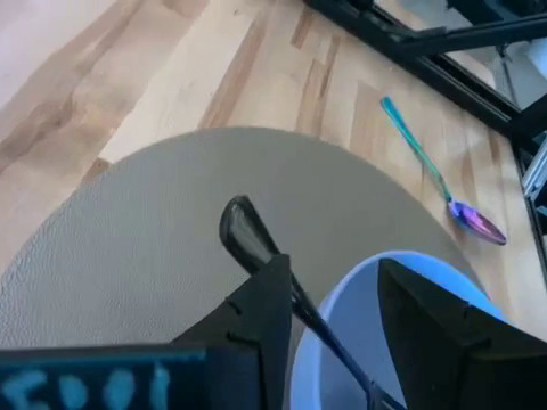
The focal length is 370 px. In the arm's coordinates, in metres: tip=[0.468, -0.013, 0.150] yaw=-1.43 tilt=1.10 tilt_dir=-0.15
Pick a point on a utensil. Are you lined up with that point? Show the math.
Utensil: at (244, 232)
Going straight down, the gripper lands at: (202, 377)
Offset right in the picture ≈ -0.025 m, after correcting for the viewing angle (in raw pixels, the point is right of the landing spot)
Offset up in the picture ≈ 0.015 m
Picture right, in the arm's axes = (cos(yaw), sin(yaw)) = (cos(-1.43), sin(-1.43)) = (0.140, -0.990)
Picture up, in the arm's axes = (-sin(yaw), cos(yaw)) = (0.990, 0.140)
Move = offset right · picture right + offset up · picture up = -0.025 · (0.140, -0.990) + 0.015 · (0.990, 0.140) = (0.011, 0.027) m
New position = tip + move = (0.468, -0.013) + (0.011, 0.027) = (0.479, 0.014) m
Length of the move = √(0.011² + 0.027²) = 0.029 m
Lined up (within 0.02 m)? 0.029 ≥ 0.02, so no
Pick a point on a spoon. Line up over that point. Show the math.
Spoon: at (439, 181)
Going straight down, the gripper lands at: (202, 377)
Offset right in the picture ≈ 0.227 m
Offset up in the picture ≈ 0.233 m
Picture right, in the arm's axes = (cos(yaw), sin(yaw)) = (cos(-1.43), sin(-1.43)) = (0.140, -0.990)
Picture up, in the arm's axes = (-sin(yaw), cos(yaw)) = (0.990, 0.140)
Move = offset right · picture right + offset up · picture up = 0.227 · (0.140, -0.990) + 0.233 · (0.990, 0.140) = (0.262, -0.192) m
New position = tip + move = (0.468, -0.013) + (0.262, -0.192) = (0.730, -0.205) m
Length of the move = √(0.262² + (-0.192)²) = 0.325 m
Lined up before moving (within 0.02 m)? 0.325 ≥ 0.02, so no
